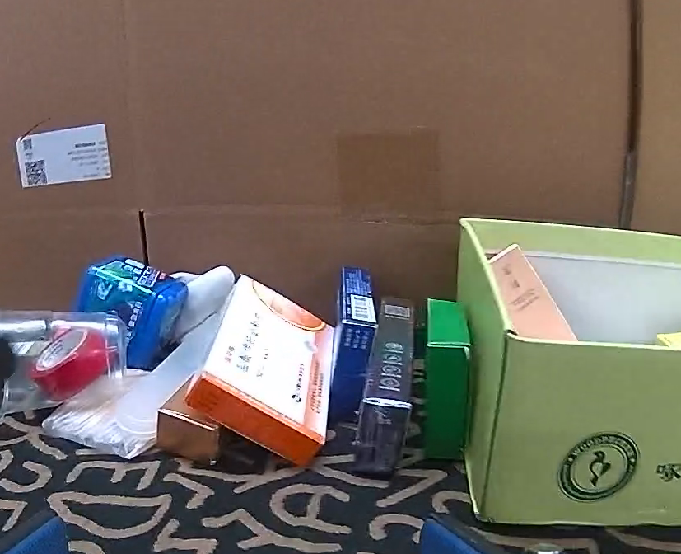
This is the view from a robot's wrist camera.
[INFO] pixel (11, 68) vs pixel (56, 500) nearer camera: Pixel (56, 500)
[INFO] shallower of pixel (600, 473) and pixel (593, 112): Pixel (600, 473)
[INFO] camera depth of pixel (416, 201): 411 mm
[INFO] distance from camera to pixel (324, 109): 397 mm
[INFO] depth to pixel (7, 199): 436 mm
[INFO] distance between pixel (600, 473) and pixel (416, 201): 230 mm
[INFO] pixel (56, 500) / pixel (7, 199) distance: 289 mm
